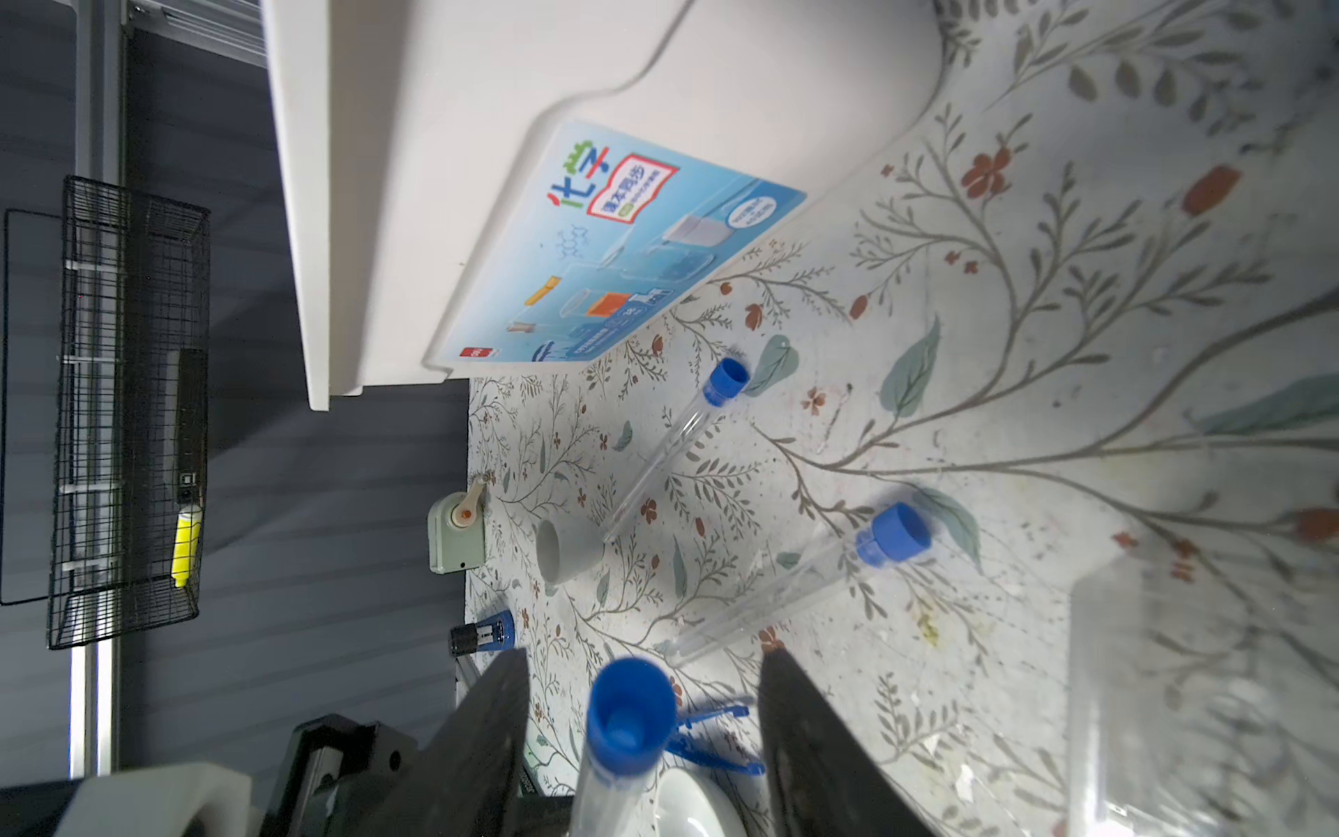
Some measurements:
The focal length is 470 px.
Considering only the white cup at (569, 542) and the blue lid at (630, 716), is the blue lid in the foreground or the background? the foreground
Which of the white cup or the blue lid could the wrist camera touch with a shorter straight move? the blue lid
